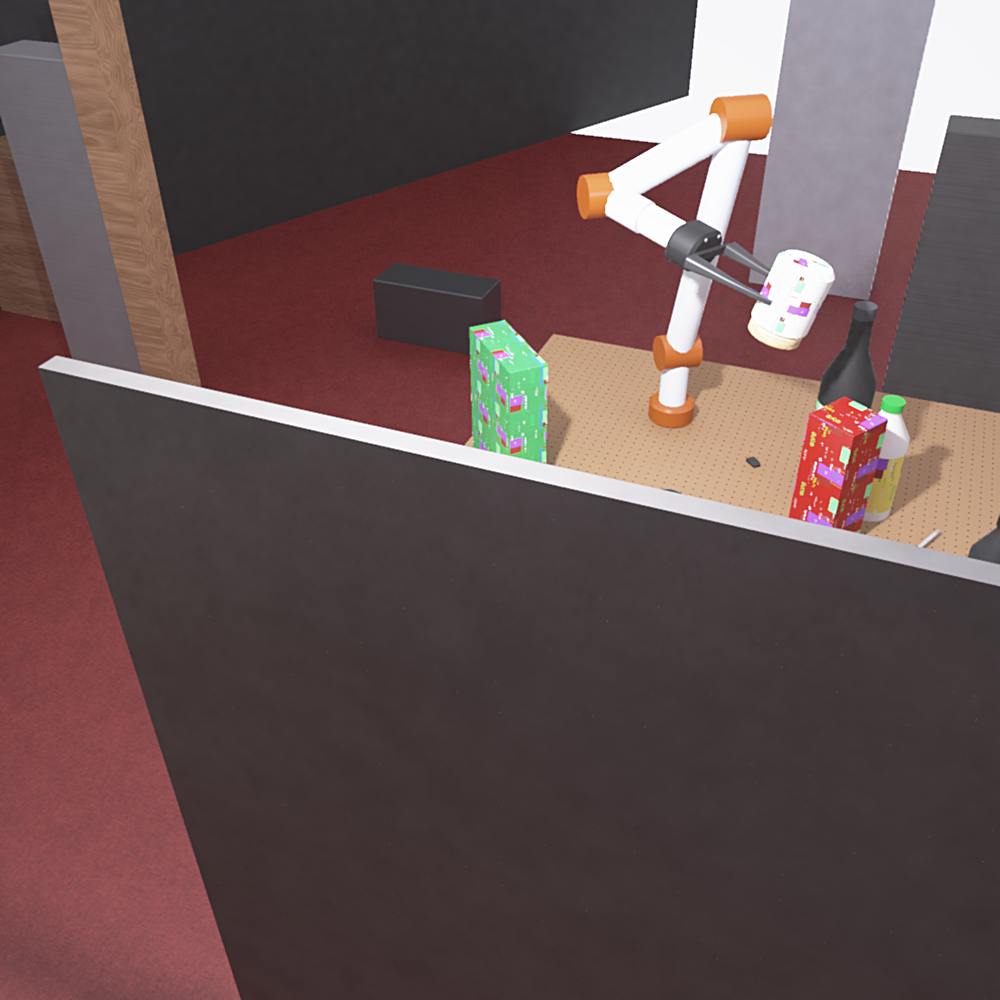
<question>Please identify which of the jar at <791, 299> and the box at <507, 393> is nearest the camera.</question>
<answer>jar</answer>
<question>Estimate the camera's range to the surface at <738, 180>. (Unit: metres)</question>
<answer>1.36</answer>
<question>Find the depth of the surface at <813, 480>. (Unit: metres)</question>
<answer>1.37</answer>
